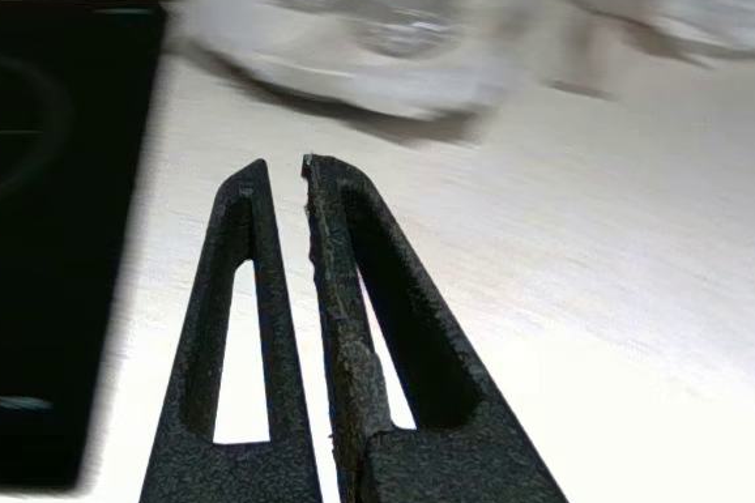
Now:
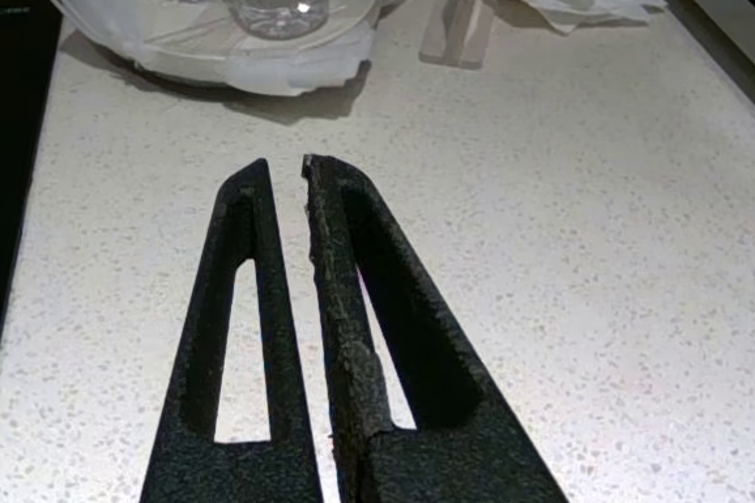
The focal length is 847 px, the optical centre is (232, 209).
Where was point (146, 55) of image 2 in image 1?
[261, 65]
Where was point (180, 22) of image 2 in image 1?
[297, 33]
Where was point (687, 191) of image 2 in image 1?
out of view
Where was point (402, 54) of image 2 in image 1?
[527, 78]
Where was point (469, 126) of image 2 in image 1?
[597, 158]
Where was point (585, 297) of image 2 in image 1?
[726, 354]
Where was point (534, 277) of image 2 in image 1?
[670, 329]
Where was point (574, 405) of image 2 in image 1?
[714, 474]
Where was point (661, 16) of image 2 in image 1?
out of view
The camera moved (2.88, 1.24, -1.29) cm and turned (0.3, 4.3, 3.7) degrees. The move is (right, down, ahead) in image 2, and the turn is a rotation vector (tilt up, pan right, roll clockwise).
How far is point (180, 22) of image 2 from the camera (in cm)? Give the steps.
Match in image 1: (297, 33)
Lens distortion: small
Corrected for the turn = (297, 33) rotated by (-0.3, -4.3, -3.7) degrees = (222, 36)
Disparity in x = 222 - 180 = 42 px
Pixels from centre = 222 - 232 = -10 px
Depth = (focal length * move right - pixels from centre * move ahead) / disparity = (847 * 2.88 - (-10) * (-1.29)) / 42 = (2439.36 - 12.9) / 42 = 2426.46 / 42 = 57.8 cm
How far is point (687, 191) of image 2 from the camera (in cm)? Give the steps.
Match in image 1: out of view, so can't triangulate
Depth: about 47.9 cm
